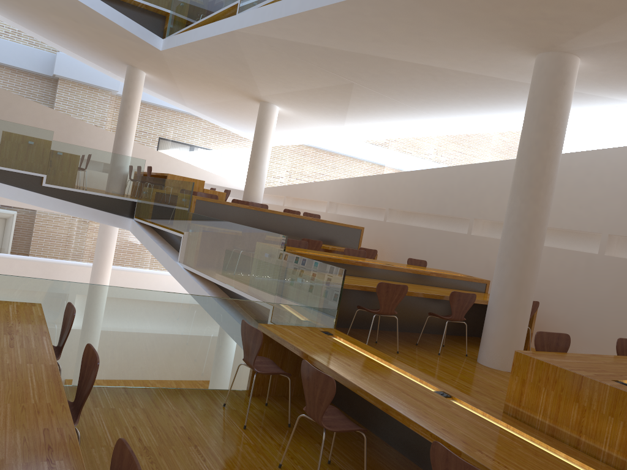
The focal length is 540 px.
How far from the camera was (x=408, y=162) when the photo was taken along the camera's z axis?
10.3 m

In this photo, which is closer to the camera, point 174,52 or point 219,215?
point 219,215

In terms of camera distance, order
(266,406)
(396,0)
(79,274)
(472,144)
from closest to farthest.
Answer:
(266,406)
(396,0)
(472,144)
(79,274)

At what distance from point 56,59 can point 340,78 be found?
340 inches

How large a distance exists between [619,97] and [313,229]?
4836mm

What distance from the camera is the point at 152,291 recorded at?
419cm

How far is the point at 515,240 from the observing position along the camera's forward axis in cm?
552

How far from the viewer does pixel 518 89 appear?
704 cm

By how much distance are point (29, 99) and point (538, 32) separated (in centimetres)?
1228

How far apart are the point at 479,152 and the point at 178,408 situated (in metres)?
6.62

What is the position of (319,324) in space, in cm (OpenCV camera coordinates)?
(5, 80, 485)

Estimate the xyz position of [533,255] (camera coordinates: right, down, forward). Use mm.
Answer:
(2223, 207, 5485)

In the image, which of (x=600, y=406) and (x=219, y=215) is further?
(x=219, y=215)

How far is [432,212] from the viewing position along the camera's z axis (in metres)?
9.37

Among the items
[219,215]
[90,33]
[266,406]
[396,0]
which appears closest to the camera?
[266,406]

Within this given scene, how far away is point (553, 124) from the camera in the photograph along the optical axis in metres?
5.44

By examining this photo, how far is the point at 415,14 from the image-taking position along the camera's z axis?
532 cm

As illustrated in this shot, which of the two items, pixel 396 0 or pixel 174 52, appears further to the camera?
pixel 174 52

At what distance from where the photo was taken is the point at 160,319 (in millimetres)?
4243

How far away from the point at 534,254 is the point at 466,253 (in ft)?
10.2

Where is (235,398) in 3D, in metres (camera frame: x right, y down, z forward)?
(-0.63, 1.32, 4.38)

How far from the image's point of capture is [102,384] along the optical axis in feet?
13.5

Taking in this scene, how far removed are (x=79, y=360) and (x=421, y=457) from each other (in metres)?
2.56
